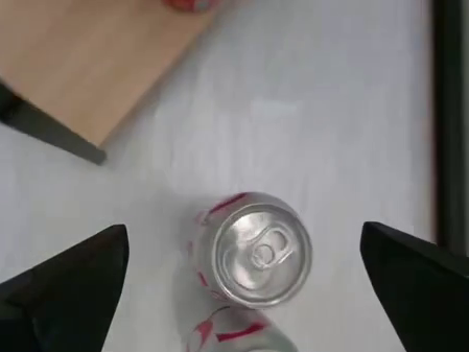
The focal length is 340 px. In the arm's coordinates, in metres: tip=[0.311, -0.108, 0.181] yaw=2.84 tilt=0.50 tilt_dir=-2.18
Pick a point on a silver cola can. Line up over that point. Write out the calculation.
Silver cola can: at (249, 249)
Where the gripper would land: (206, 239)
Error right in the picture ~ 0.021 m
Error up in the picture ~ -0.005 m
Picture right, in the arm's axes = (cos(yaw), sin(yaw)) = (cos(2.84), sin(2.84)) = (-0.955, 0.297)
Picture up, in the arm's axes = (-sin(yaw), cos(yaw)) = (-0.297, -0.955)
Move = error right * picture right + error up * picture up = 0.021 * (-0.955, 0.297) + (-0.005) * (-0.297, -0.955) = (-0.019, 0.011) m
Goal = tip + move = (0.311, -0.108) + (-0.019, 0.011) = (0.292, -0.097) m
Length of the move = sqrt((-0.019)**2 + 0.011**2) = 0.022 m
Lined up before moving (within 0.02 m)? 0.022 >= 0.02, so no
